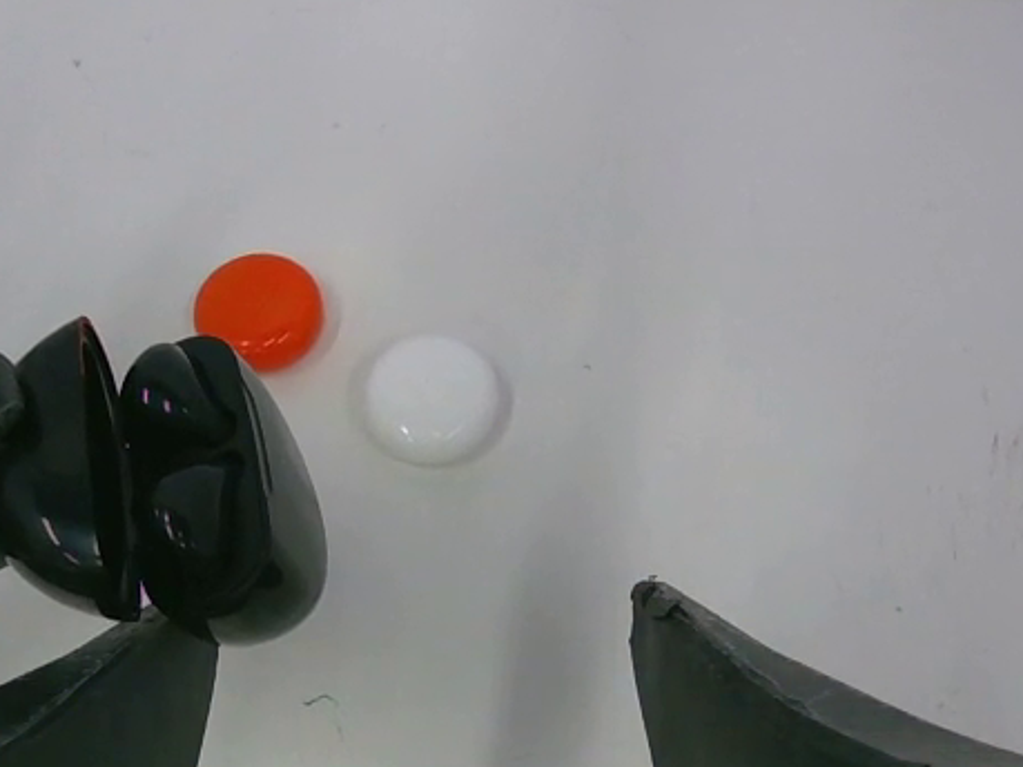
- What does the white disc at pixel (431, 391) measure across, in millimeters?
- 48 mm.
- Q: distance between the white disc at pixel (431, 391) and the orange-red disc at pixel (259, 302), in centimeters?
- 7.5 cm.
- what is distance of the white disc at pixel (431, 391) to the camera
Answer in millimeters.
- 310 mm.
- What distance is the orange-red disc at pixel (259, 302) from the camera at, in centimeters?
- 32.6 cm.
